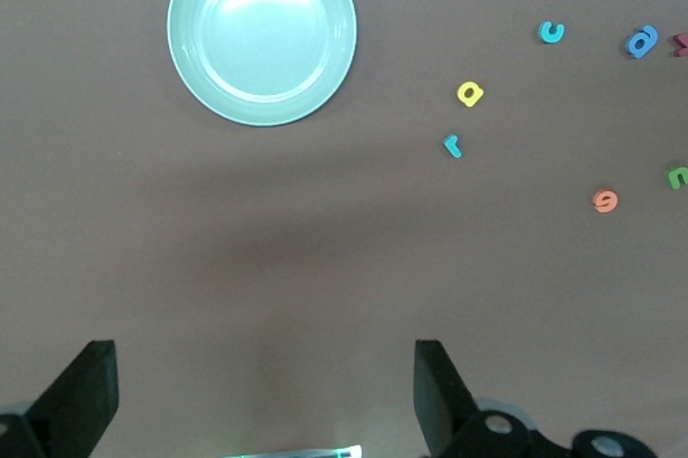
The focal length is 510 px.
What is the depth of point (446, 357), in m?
0.134
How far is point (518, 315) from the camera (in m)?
0.624
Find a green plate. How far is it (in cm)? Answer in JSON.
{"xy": [262, 26], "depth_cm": 53.9}
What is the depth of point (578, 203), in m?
0.593
